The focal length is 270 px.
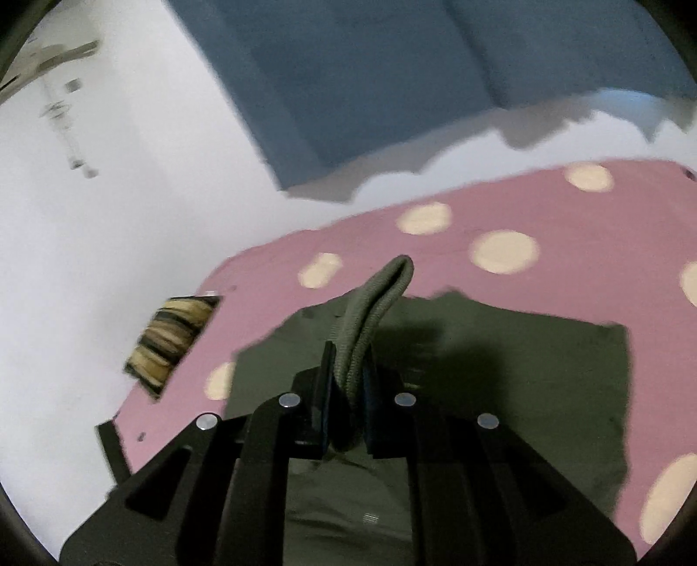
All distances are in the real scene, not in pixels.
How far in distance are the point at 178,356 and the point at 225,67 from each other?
0.831 m

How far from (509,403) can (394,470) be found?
0.459 feet

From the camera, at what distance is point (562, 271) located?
280mm

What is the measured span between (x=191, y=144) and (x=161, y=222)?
1.235 feet

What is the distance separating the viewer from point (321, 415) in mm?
76

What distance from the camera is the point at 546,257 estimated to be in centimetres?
30.9

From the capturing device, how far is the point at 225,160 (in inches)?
33.69

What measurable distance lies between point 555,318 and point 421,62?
55.1 centimetres

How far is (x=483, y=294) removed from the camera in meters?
0.338

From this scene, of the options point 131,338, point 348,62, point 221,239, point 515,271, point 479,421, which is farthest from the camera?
point 221,239

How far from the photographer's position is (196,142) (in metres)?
0.823

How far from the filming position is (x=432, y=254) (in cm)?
44.6

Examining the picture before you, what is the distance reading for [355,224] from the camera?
2.177 feet

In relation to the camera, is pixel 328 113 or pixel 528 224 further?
pixel 328 113

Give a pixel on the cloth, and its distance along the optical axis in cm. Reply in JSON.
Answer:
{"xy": [522, 370], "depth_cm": 22.8}

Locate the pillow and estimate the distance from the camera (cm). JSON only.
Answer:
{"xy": [174, 335], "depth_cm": 67.3}

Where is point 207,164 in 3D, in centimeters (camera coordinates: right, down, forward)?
(-55.6, -46.4, 89.1)

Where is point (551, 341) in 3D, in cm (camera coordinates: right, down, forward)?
(22.5, 6.8, 22.5)

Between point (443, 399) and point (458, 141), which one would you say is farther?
point (458, 141)
